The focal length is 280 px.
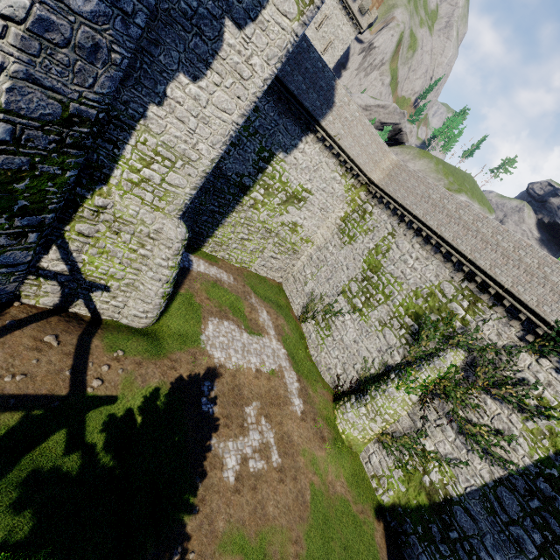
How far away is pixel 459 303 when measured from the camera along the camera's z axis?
57.9 feet

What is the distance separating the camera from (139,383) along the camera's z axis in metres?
12.4

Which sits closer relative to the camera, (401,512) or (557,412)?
(557,412)

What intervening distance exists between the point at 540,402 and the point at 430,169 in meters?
57.2

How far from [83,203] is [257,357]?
42.5ft

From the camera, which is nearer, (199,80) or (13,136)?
(13,136)

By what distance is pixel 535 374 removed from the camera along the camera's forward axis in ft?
46.8

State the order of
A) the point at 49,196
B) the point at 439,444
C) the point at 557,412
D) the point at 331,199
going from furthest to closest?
the point at 331,199
the point at 439,444
the point at 557,412
the point at 49,196

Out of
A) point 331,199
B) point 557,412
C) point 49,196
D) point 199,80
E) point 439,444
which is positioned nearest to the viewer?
point 49,196

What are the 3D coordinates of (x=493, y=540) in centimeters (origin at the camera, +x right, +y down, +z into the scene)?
(1028, 1256, 1351)

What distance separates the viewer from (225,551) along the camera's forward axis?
10648mm

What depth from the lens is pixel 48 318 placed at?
39.1 feet

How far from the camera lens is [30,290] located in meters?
11.6

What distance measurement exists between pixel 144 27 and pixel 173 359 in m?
13.3

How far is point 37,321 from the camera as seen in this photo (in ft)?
37.3

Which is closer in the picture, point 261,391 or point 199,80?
point 199,80

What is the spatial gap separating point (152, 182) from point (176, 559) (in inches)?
547

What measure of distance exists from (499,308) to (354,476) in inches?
530

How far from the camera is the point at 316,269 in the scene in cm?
2727

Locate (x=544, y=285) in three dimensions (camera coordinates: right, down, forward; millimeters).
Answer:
(13884, 298, 14688)

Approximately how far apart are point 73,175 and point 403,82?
94.0 m

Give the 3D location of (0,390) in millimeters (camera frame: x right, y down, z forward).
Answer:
(-8955, 3545, 8969)

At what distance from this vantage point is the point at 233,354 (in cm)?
1744
